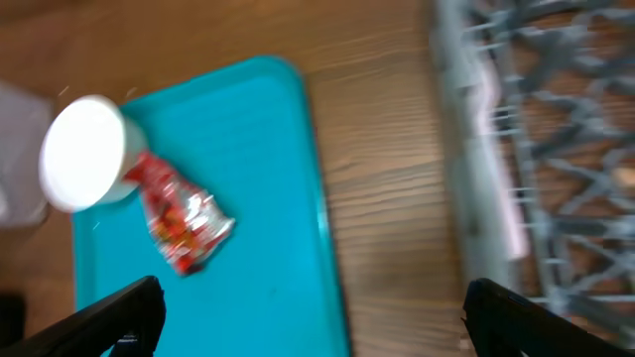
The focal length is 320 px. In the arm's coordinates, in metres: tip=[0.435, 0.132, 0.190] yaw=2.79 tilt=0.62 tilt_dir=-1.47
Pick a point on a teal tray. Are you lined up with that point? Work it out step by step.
Teal tray: at (225, 123)
Where the gripper would land if lowered vertically: (381, 243)
Error right in the picture: about -0.161 m
Error up in the picture: about 0.121 m
Picture right, in the arm's axes = (cos(yaw), sin(yaw)) = (cos(2.79), sin(2.79)) = (-0.939, 0.344)
Picture up, in the arm's axes = (-sin(yaw), cos(yaw)) = (-0.344, -0.939)
Move = error right * picture right + error up * picture up = -0.161 * (-0.939, 0.344) + 0.121 * (-0.344, -0.939) = (0.110, -0.169) m
Target = tip + move = (0.435, 0.132) + (0.110, -0.169) = (0.545, -0.037) m
Length of the move = sqrt(0.110^2 + (-0.169)^2) = 0.202 m
Lined up (within 0.02 m)? 0.202 >= 0.02, so no
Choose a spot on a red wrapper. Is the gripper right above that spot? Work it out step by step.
Red wrapper: at (190, 226)
Where the gripper would land if lowered vertically: (381, 243)
Error right in the picture: about -0.180 m
Error up in the picture: about 0.013 m
Picture right, in the arm's axes = (cos(yaw), sin(yaw)) = (cos(2.79), sin(2.79)) = (-0.939, 0.344)
Picture up, in the arm's axes = (-sin(yaw), cos(yaw)) = (-0.344, -0.939)
Move = error right * picture right + error up * picture up = -0.180 * (-0.939, 0.344) + 0.013 * (-0.344, -0.939) = (0.165, -0.074) m
Target = tip + move = (0.435, 0.132) + (0.165, -0.074) = (0.600, 0.058) m
Length of the move = sqrt(0.165^2 + (-0.074)^2) = 0.181 m
Lined up (within 0.02 m)? 0.181 >= 0.02, so no
